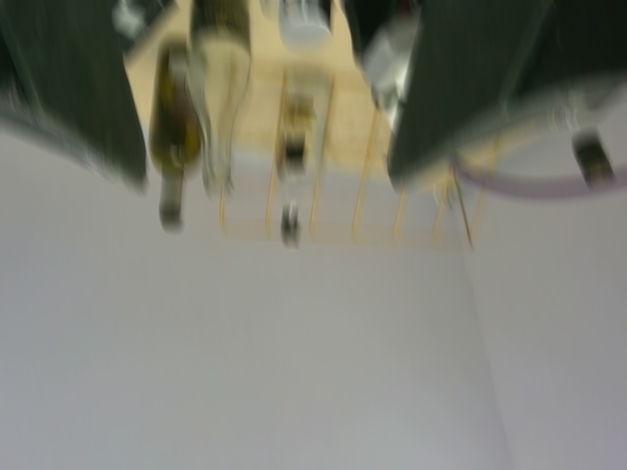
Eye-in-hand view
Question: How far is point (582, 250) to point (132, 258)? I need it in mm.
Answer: Just about 851mm.

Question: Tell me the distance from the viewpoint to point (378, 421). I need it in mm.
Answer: The depth is 844mm.

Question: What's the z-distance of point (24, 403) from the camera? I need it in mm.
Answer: The camera is 572mm from point (24, 403).

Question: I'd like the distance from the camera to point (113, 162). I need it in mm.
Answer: The camera is 109mm from point (113, 162).

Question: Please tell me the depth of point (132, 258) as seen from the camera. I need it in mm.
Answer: Close to 720mm.

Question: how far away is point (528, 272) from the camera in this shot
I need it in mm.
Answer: Its depth is about 971mm.

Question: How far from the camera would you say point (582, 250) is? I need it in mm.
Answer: Somewhere near 879mm.

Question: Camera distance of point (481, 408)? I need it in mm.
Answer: That's 979mm.

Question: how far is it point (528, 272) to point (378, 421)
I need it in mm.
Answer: 456mm

